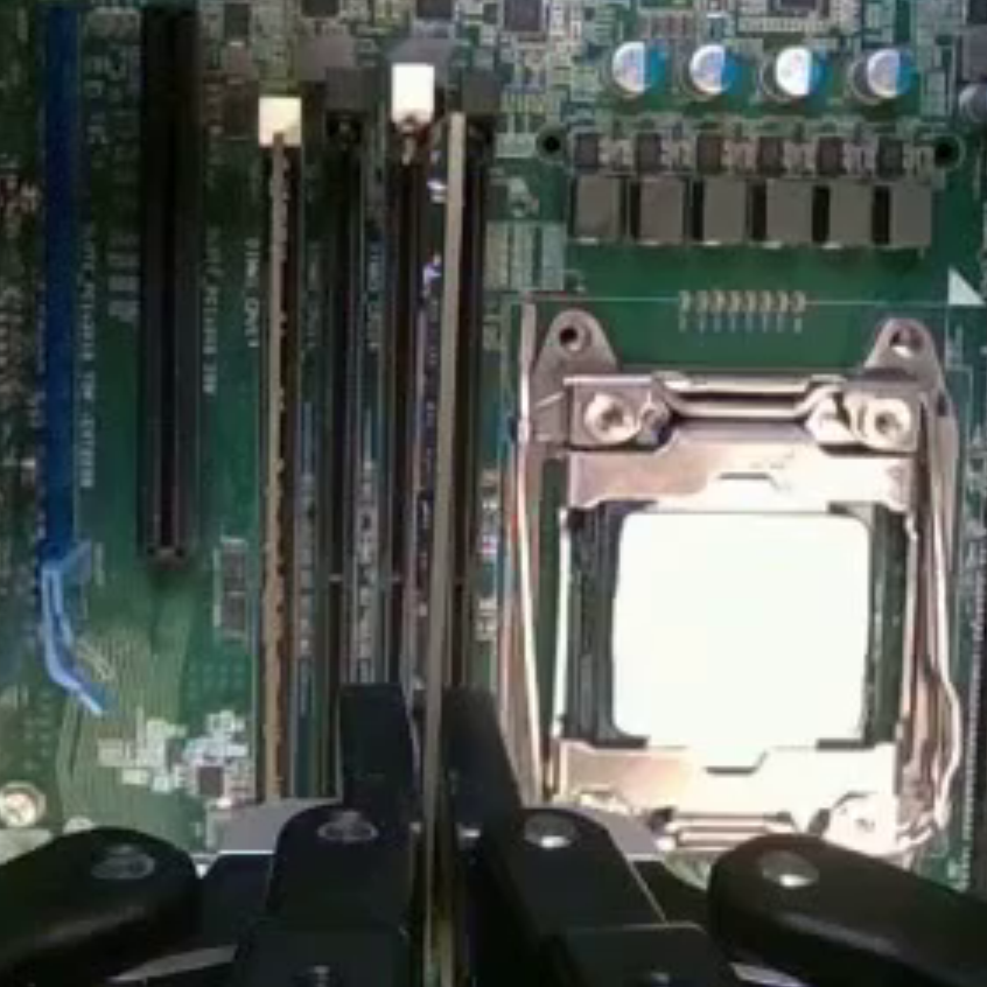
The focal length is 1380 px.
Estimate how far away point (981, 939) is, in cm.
9.1
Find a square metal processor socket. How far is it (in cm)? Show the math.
Pixel: (740, 614)
Edges: (613, 634), (868, 643)
Size in the image = sqrt((868 - 613)^2 + (643 - 634)^2) = 255 px
Physical size: about 4.3 cm
Distance from the camera = focal length * physical size / size in the image = 1380 * 4.3 / 255 = 23.3 cm
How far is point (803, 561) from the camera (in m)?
0.23
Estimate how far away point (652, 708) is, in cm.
23.0
